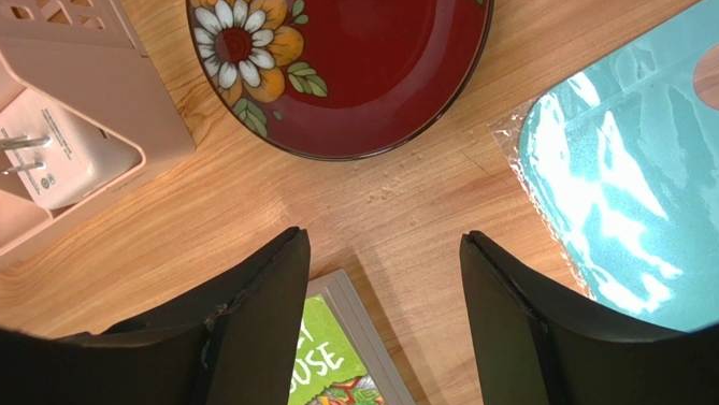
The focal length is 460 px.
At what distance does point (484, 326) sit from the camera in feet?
0.368

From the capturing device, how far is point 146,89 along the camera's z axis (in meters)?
0.269

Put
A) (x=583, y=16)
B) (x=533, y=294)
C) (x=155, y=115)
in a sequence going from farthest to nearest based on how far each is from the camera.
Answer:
(x=155, y=115) > (x=583, y=16) > (x=533, y=294)

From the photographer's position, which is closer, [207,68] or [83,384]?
[83,384]

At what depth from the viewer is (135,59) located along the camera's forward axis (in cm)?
27.3

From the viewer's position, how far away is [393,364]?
0.283m

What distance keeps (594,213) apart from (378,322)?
5.37 inches

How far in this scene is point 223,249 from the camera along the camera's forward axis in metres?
0.302

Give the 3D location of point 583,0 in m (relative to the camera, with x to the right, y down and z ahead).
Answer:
(0.104, -0.094, 0.204)

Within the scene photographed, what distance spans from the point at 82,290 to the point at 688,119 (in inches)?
15.60

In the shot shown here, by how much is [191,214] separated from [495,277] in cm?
24.5

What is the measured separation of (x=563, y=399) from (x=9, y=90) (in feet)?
0.906

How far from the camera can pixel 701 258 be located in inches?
8.47

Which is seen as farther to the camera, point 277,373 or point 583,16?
point 583,16

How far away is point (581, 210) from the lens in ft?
0.745

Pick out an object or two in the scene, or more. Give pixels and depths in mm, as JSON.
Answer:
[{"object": "teal mat", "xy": [684, 165], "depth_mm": 208}, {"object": "white plug", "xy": [55, 149], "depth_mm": 240}]

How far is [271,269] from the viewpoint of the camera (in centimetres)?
10.9

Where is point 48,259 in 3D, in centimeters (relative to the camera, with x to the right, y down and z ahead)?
(-22.8, 4.2, 35.3)
